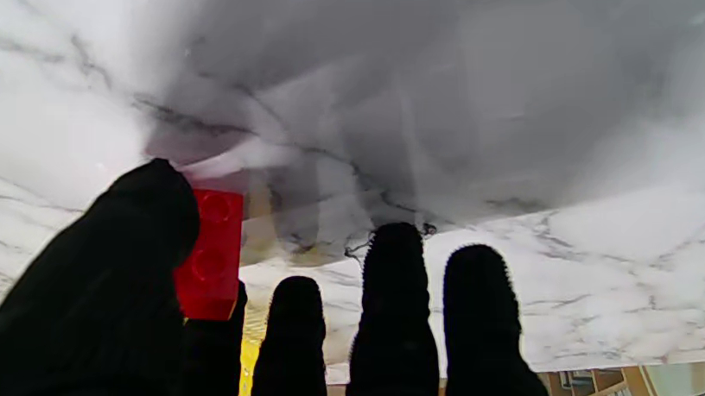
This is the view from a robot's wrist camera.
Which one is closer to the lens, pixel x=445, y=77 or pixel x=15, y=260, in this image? pixel x=445, y=77
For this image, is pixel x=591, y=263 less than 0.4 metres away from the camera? yep
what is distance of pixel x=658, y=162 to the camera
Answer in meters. 0.131 metres
